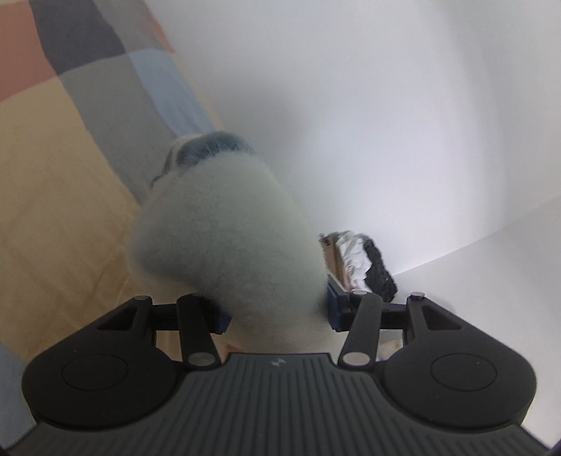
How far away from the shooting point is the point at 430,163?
104.8 cm

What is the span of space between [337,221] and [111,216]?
43.54 inches

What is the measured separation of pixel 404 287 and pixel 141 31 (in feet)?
5.01

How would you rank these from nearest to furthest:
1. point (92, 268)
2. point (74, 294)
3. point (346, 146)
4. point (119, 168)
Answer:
point (74, 294) → point (92, 268) → point (119, 168) → point (346, 146)

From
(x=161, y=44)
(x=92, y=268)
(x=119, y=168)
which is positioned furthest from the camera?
(x=161, y=44)

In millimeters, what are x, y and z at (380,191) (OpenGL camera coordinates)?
(458, 135, -1152)

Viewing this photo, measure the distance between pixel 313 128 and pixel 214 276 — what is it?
103.0 centimetres

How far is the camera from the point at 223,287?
0.324ft

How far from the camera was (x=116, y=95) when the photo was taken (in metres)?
0.31

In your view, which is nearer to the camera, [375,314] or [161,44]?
[375,314]

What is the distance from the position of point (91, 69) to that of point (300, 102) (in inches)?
32.68

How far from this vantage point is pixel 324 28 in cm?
80.2

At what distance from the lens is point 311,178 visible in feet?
3.78

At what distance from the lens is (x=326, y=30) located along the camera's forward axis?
0.81 m

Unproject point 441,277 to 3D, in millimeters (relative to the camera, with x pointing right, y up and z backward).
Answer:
(848, -295, -1202)

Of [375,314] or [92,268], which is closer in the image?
[375,314]

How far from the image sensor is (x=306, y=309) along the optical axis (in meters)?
0.11

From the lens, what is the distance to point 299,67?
903mm

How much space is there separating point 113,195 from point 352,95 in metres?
0.95

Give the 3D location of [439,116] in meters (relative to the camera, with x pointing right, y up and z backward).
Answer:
(0.677, 0.447, -0.929)

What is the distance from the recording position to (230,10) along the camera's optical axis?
78.1 centimetres

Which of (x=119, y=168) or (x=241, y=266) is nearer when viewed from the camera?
(x=241, y=266)

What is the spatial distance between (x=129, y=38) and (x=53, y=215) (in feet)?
1.36
